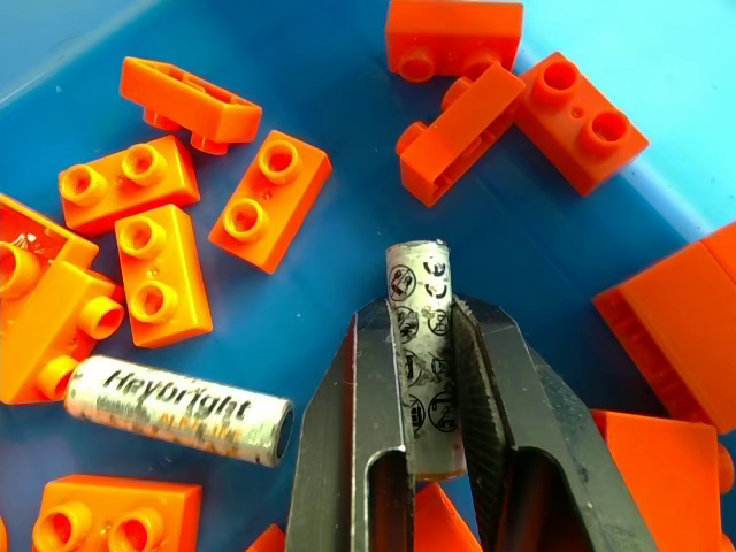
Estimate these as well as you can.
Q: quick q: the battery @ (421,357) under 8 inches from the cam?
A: Yep
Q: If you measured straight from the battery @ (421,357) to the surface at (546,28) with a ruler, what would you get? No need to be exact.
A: 4 inches or so.
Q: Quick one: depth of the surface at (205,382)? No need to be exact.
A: Depth: 4 inches.
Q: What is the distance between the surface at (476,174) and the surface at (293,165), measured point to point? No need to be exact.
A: approx 2 inches
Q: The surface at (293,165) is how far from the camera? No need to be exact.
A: 4 inches, roughly.
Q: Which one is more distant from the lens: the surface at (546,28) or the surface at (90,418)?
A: I think the surface at (546,28).
